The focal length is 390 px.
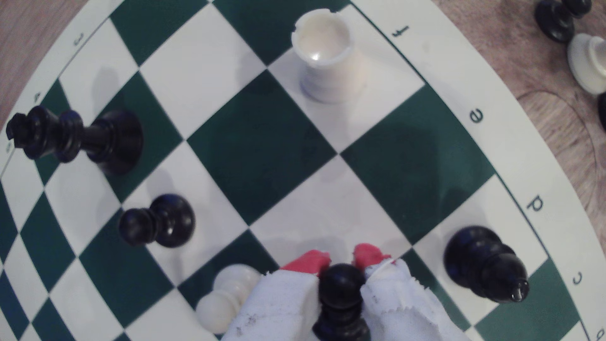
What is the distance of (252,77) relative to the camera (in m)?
0.121

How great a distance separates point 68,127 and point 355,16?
3.82 inches

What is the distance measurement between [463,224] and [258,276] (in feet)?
0.214

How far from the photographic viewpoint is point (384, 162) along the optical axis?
116mm

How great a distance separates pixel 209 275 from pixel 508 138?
0.107 metres

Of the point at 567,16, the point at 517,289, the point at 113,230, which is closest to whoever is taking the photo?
the point at 517,289

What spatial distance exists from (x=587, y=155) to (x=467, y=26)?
0.064 m

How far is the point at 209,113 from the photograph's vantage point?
12.2 cm

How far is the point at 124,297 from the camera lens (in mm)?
125

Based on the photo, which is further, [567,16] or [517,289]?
[567,16]

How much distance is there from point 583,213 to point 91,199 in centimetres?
18.5

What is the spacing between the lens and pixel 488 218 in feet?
0.366

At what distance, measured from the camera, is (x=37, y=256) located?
13.1 centimetres

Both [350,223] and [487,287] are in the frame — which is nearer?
[487,287]

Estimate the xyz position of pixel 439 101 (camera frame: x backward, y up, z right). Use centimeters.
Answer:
(-11.4, 2.4, 3.7)

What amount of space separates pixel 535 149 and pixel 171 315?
13.8cm

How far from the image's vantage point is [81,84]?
0.425 ft

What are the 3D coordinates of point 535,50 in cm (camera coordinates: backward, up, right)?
(-11.1, 4.6, 7.7)

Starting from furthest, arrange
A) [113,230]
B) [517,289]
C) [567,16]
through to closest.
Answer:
[113,230], [567,16], [517,289]

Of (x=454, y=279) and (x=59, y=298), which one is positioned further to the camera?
(x=59, y=298)

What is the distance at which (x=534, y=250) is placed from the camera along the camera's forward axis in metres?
0.109

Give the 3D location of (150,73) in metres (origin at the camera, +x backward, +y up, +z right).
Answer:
(-0.125, 0.038, -0.061)

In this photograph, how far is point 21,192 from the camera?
13.4 centimetres
